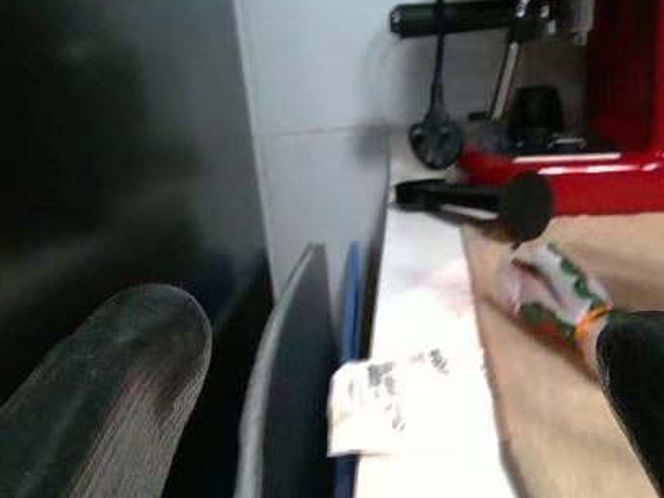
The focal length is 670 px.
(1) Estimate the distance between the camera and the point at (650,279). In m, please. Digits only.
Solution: 0.363
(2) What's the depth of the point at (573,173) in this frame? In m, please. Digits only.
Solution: 0.482
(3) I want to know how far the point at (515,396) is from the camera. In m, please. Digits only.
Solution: 0.253
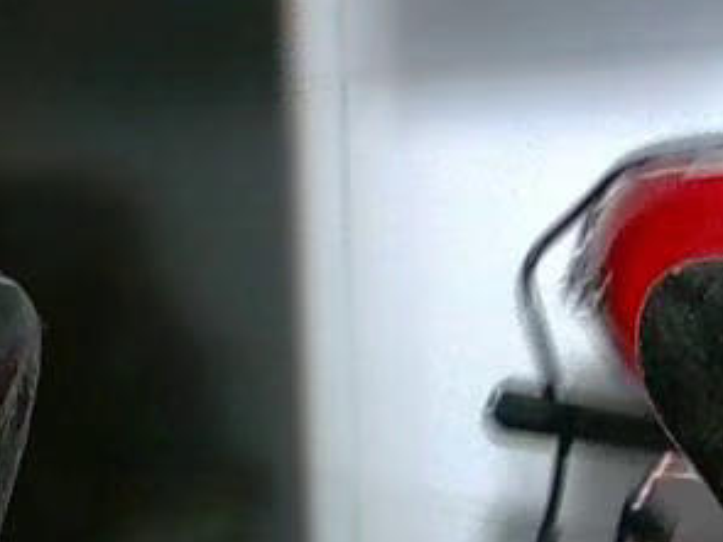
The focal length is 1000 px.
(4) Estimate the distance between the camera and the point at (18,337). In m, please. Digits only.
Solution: 0.087
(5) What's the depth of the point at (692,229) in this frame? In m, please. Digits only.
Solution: 0.370
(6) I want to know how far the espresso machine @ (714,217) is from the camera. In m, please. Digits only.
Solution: 0.364
